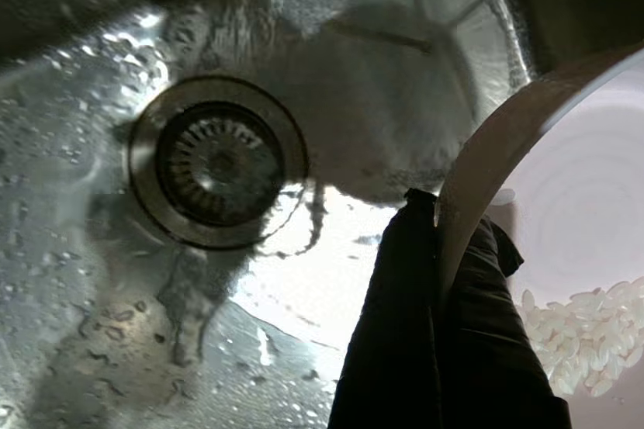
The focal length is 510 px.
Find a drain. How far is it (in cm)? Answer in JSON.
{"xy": [218, 151], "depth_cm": 34.5}
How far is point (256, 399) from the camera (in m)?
0.387
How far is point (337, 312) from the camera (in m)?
0.387
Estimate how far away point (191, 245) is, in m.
0.354
